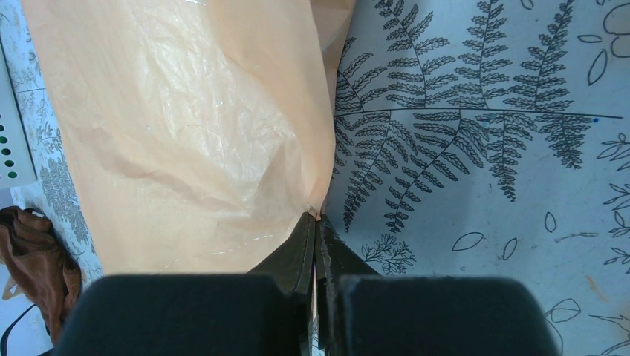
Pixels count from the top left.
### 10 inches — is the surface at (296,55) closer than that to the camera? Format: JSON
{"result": true}

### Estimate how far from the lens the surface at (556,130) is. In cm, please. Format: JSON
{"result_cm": 9.4}

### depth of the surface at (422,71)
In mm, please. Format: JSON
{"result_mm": 113}

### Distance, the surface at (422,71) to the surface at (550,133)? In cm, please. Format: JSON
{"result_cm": 4.4}

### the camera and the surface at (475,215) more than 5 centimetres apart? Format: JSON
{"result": true}

